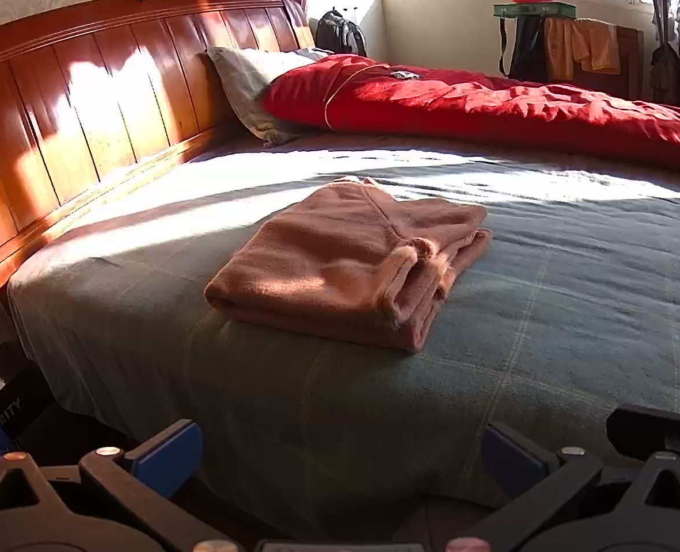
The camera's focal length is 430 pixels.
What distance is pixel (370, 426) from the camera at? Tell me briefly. 33.4cm.
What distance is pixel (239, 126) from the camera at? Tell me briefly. 132.7cm.
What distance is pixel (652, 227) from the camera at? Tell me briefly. 51.5cm.
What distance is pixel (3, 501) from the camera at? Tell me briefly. 5.8cm.
